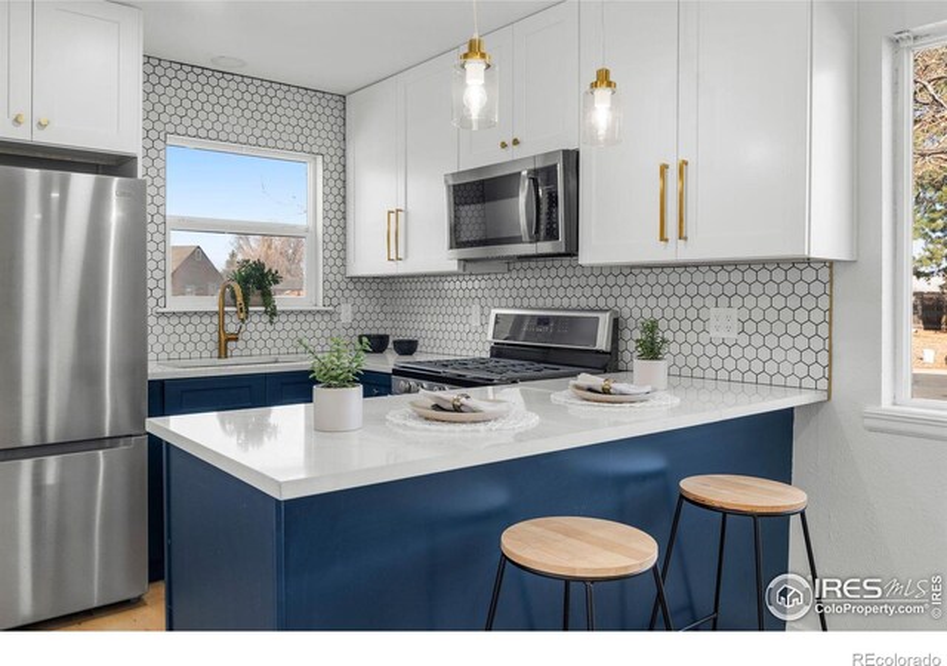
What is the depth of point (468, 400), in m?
1.911
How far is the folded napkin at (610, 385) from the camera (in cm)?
226.2
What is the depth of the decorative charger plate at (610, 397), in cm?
223.2
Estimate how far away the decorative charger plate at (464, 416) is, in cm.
187.1
